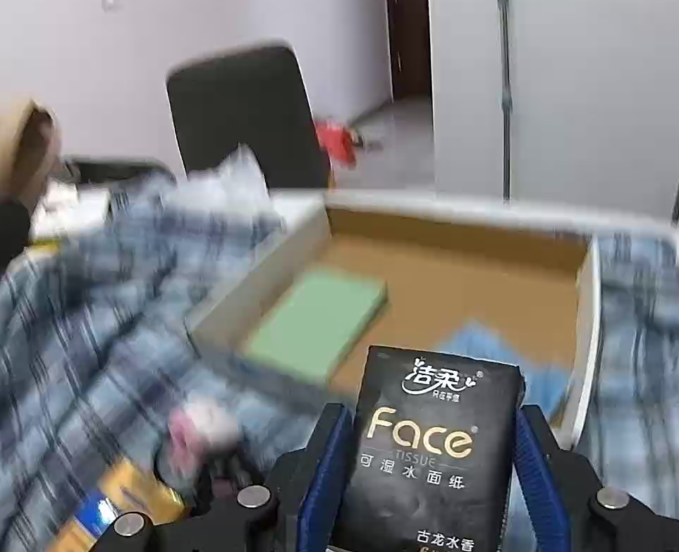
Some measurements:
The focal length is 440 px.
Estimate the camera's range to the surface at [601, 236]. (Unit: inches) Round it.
That's 14 inches.
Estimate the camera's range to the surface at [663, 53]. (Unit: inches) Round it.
That's 34 inches.
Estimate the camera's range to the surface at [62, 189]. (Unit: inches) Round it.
That's 20 inches.
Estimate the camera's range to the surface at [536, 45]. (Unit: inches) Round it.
That's 42 inches.
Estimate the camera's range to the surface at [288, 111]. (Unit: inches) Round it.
That's 43 inches.
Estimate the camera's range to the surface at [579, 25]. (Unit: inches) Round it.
That's 38 inches.
